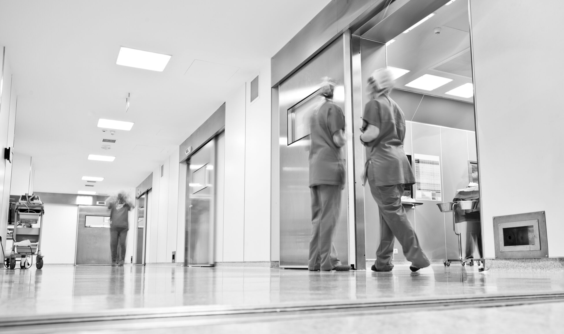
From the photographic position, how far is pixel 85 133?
10.4 meters

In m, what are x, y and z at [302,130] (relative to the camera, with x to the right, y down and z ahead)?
(0.25, -0.44, 5.60)

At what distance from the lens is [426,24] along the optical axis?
543 cm

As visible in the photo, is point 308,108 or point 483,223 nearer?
point 483,223

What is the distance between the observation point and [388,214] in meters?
3.25

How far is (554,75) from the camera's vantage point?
281 centimetres

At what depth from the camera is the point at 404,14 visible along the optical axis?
454cm

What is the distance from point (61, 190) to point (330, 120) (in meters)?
17.1

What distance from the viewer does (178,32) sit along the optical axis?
5.87 meters

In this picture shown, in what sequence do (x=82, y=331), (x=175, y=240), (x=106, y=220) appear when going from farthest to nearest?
(x=106, y=220) > (x=175, y=240) > (x=82, y=331)

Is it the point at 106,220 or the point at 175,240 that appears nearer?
the point at 175,240

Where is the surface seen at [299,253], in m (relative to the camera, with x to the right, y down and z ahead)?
(0.21, 1.02, 5.34)

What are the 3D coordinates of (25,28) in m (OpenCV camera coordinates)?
(-3.24, -1.75, 5.73)

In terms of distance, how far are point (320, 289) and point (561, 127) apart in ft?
7.11

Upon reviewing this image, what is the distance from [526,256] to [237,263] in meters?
5.02

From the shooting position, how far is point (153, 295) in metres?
1.17

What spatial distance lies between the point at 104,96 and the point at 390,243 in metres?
6.52

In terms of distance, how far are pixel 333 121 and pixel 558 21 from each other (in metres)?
1.68

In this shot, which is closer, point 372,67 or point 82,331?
point 82,331

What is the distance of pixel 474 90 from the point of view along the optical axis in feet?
11.2

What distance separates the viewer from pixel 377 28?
15.6ft

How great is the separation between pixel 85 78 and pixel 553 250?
22.9 ft

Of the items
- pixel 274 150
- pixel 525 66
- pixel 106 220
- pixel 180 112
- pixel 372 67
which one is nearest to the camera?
pixel 525 66
